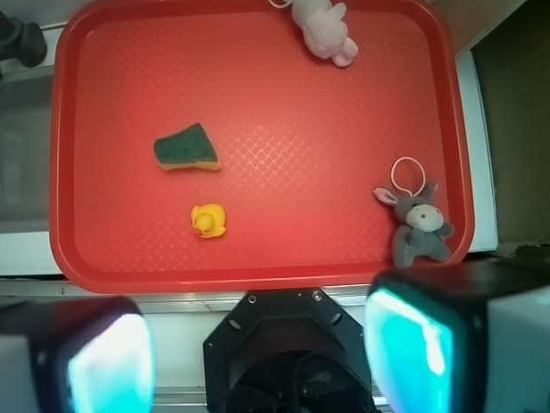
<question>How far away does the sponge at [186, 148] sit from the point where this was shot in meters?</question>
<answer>0.280</answer>
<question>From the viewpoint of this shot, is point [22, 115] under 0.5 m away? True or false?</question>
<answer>true</answer>
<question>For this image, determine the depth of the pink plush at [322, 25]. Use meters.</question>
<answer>0.282</answer>
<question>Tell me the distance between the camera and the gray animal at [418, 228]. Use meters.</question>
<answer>0.263</answer>
